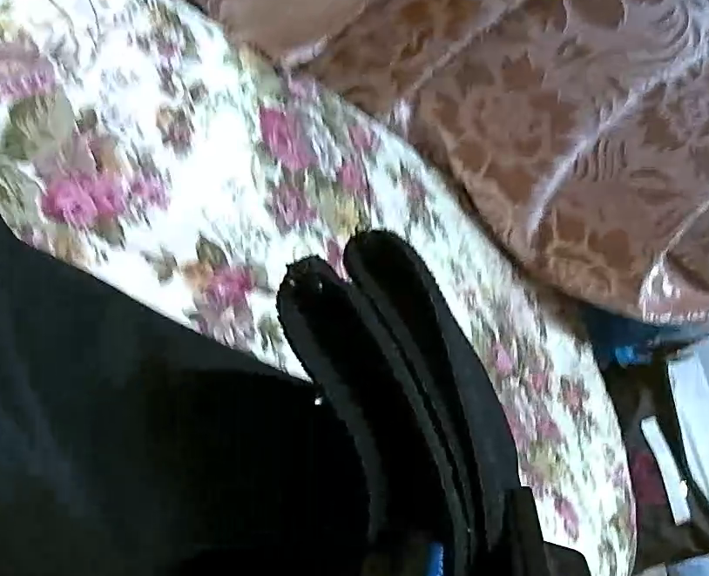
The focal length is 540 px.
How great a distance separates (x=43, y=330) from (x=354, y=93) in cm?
50.6

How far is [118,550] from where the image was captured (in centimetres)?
17.2

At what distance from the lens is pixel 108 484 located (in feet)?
0.598

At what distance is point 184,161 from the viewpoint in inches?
13.69

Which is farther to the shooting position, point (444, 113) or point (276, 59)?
point (444, 113)

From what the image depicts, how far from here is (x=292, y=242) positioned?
1.329 ft

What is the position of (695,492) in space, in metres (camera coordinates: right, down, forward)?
(0.620, 0.374, 0.787)

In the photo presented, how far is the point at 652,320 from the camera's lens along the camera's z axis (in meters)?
0.717

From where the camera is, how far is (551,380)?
70.9cm

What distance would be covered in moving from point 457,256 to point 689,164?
305 millimetres

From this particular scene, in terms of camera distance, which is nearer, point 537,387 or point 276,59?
point 276,59

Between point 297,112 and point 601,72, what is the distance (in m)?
0.327

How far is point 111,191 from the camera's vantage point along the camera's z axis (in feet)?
0.941

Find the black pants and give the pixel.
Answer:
[7, 447]

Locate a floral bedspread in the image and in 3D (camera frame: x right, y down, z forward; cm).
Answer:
(141, 117), at (-14.7, -11.5, 32.8)

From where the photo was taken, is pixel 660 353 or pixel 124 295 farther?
pixel 660 353

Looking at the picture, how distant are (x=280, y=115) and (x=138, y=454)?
337 millimetres

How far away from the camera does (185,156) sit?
0.351 metres

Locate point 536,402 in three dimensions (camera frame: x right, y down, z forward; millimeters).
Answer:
(231, 145, 643)
